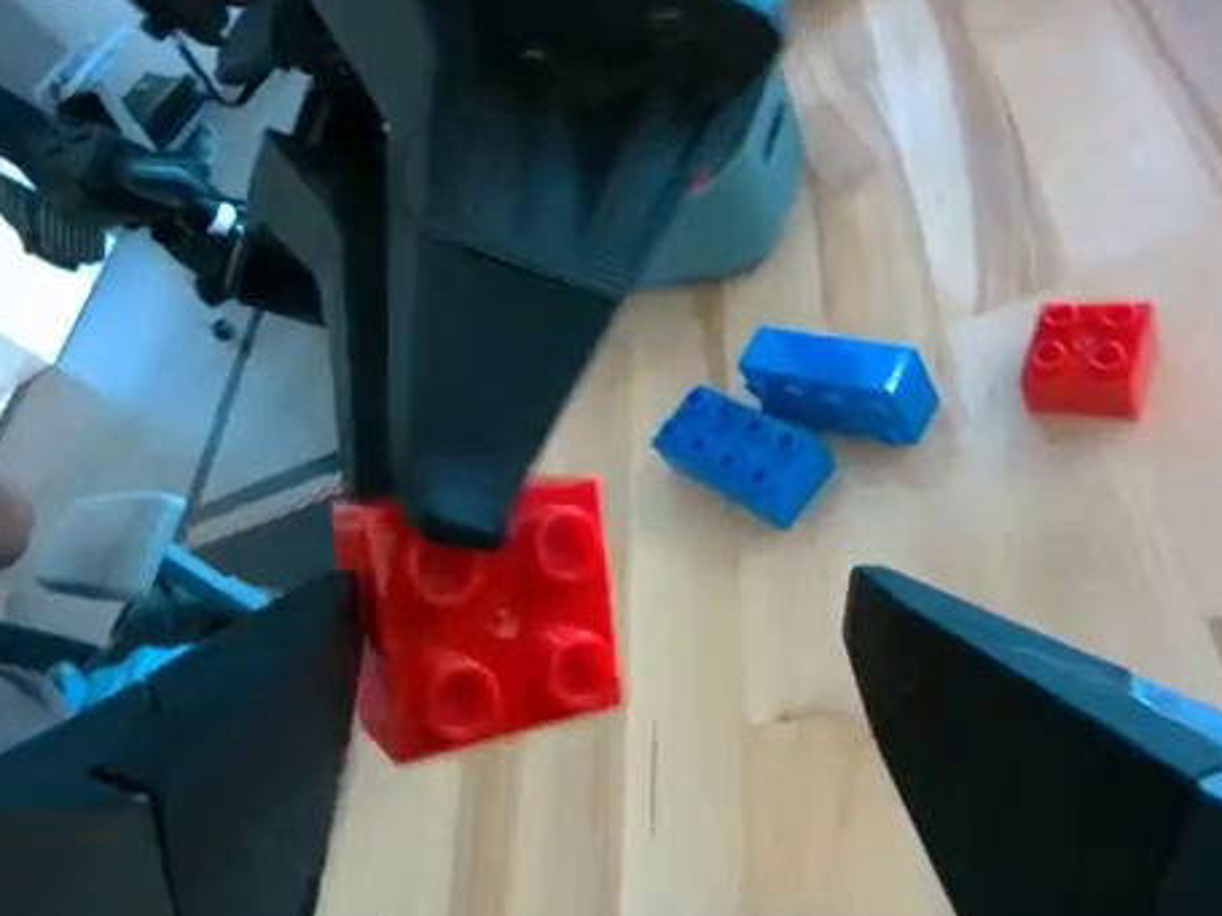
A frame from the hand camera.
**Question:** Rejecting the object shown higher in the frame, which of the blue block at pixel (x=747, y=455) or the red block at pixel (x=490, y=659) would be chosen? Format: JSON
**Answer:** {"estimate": "the red block"}

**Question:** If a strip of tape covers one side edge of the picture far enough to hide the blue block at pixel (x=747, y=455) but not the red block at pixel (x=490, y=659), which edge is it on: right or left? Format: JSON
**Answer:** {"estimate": "right"}

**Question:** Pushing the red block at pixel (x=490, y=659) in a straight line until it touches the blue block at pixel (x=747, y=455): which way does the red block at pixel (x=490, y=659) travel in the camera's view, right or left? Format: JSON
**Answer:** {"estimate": "right"}

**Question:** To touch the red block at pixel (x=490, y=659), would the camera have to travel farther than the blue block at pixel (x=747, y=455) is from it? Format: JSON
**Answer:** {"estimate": "no"}

